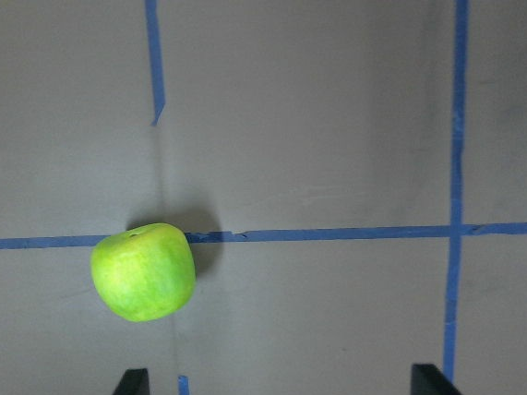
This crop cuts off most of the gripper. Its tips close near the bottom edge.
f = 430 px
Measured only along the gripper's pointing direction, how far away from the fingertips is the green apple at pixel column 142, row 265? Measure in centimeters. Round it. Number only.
16
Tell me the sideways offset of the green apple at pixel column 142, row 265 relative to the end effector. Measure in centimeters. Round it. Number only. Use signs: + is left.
+9
